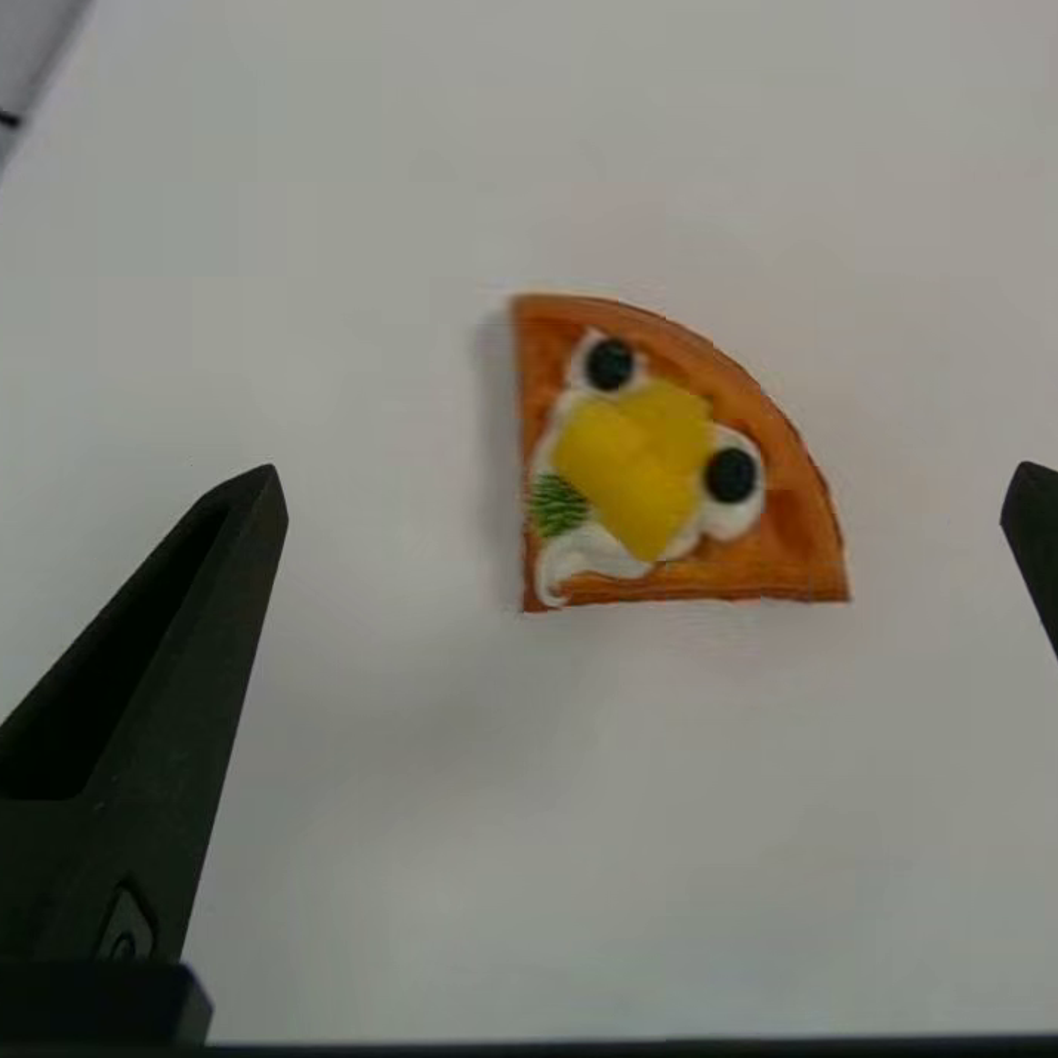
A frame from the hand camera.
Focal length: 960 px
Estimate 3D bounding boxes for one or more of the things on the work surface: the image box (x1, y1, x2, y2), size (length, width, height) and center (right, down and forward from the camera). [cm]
- toy pizza slice: [512, 294, 849, 611]; [7.9, 7.8, 5.7]; [3.8, -2.1, 24.6] cm

